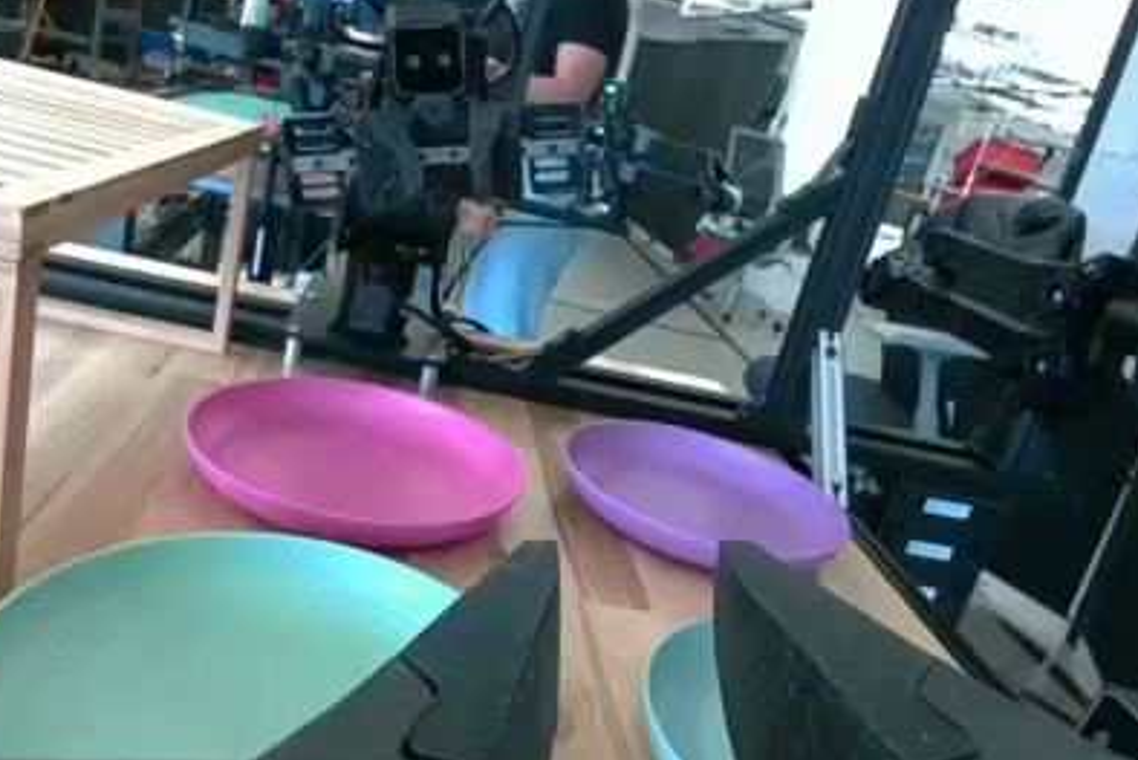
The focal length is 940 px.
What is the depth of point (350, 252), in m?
0.724
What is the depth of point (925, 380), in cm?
209.6
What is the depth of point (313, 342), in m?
0.734
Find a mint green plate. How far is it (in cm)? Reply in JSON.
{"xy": [189, 642], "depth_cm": 37.7}
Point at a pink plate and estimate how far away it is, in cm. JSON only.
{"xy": [342, 458], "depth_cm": 58.3}
